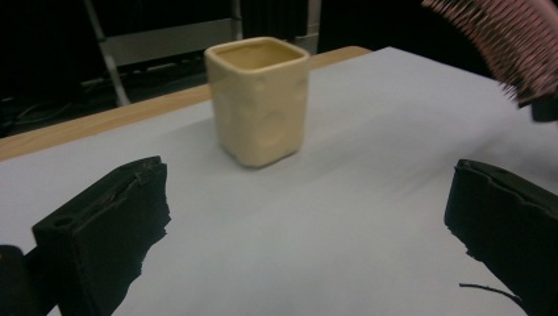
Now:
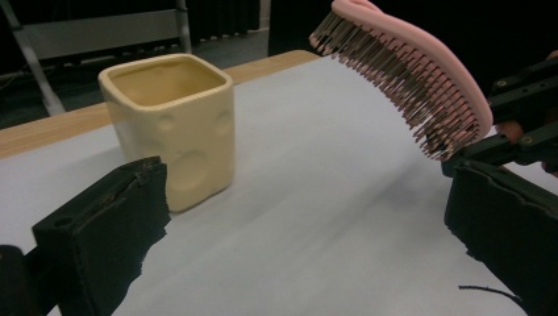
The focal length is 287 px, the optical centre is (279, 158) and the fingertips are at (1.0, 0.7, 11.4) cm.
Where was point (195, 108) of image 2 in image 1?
[281, 74]
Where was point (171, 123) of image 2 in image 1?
[264, 84]
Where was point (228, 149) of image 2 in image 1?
[301, 115]
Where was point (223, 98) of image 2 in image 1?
[302, 68]
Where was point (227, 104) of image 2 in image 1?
[304, 74]
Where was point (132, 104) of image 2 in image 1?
[235, 69]
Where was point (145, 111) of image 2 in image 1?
[246, 73]
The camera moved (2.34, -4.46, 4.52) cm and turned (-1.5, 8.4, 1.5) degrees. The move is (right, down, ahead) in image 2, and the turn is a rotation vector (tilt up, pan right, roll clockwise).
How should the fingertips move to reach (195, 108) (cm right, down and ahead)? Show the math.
Match in image 1: (281, 74)
Lens distortion: small
With the camera's turn undone = (281, 74) rotated by (1.5, -8.4, -1.5) degrees = (236, 65)
Parallax in y = 65 - 108 = -43 px
Pixels from centre = 65 - 158 = -93 px
Depth = (focal length * move down - pixels from centre * move ahead) / parallax = (287 * (-4.46) - (-93) * 4.52) / (-43) = (-1280.02 - (-420.36)) / (-43) = -859.66 / (-43) = 20.0 cm
Right of the camera = (x - centre x) * depth / focal length = (195 - 279) * 20.0 / 287 = -5.9 cm
Down from the camera = (y - centre y) * depth / focal length = (108 - 158) * 20.0 / 287 = -3.5 cm
From the fingertips = (right, down, depth) - fingertips = (-5.9, -3.5, 20.0) - (1.0, 0.7, 11.4) = (-6.9, -4.2, 8.6) cm
Would closing now pinch that exact spot? no
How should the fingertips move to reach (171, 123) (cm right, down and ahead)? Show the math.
Match in image 1: (264, 84)
Lens distortion: small
With the camera's turn undone = (264, 84) rotated by (1.5, -8.4, -1.5) degrees = (219, 75)
Parallax in x = 219 - 171 = 48 px
Pixels from centre = 219 - 279 = -60 px
Depth = (focal length * move right - pixels from centre * move ahead) / parallax = (287 * 2.34 - (-60) * 4.52) / 48 = (671.58 - (-271.2)) / 48 = 942.78 / 48 = 19.6 cm
Right of the camera = (x - centre x) * depth / focal length = (171 - 279) * 19.6 / 287 = -7.4 cm
Down from the camera = (y - centre y) * depth / focal length = (123 - 158) * 19.6 / 287 = -2.4 cm
From the fingertips = (right, down, depth) - fingertips = (-7.4, -2.4, 19.6) - (1.0, 0.7, 11.4) = (-8.4, -3.1, 8.2) cm
Would closing now pinch that exact spot? no
